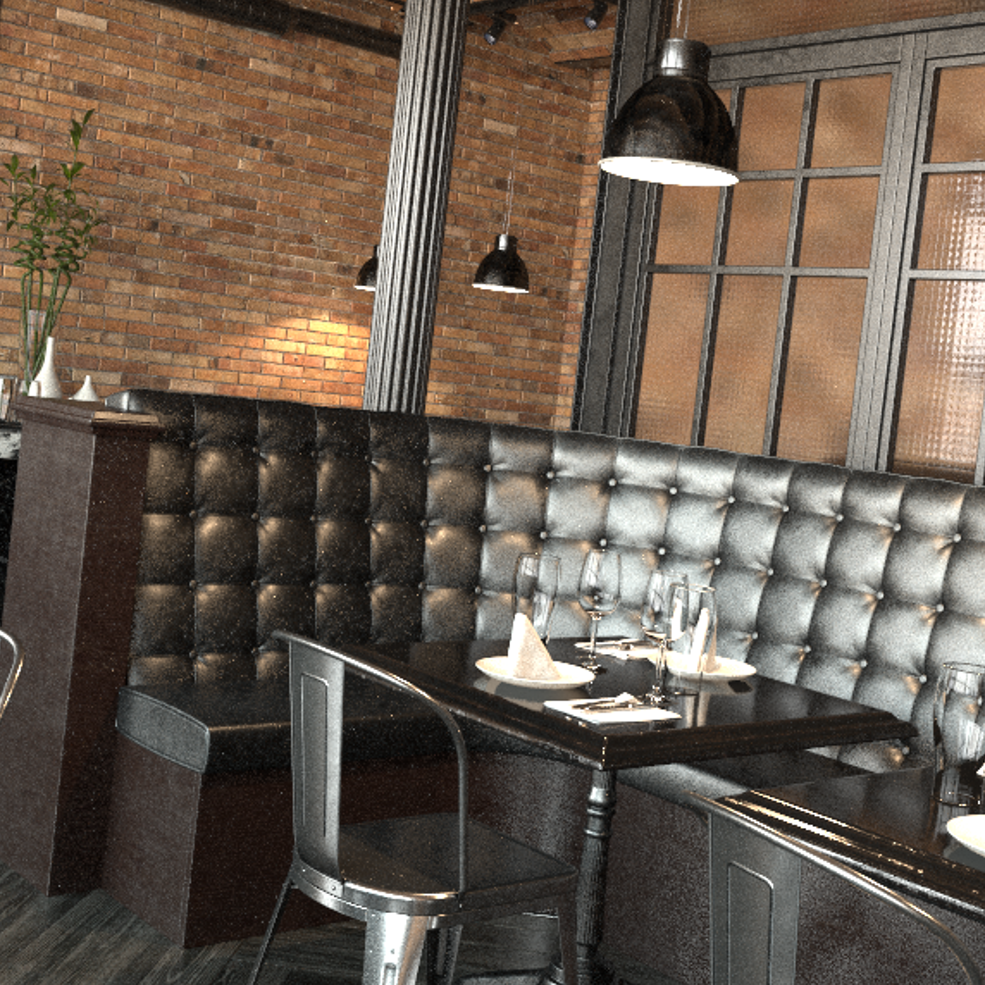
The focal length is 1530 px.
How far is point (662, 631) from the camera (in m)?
2.85
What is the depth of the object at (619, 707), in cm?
276.6
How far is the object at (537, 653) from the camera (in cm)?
296.3
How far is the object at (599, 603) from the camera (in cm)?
314.6
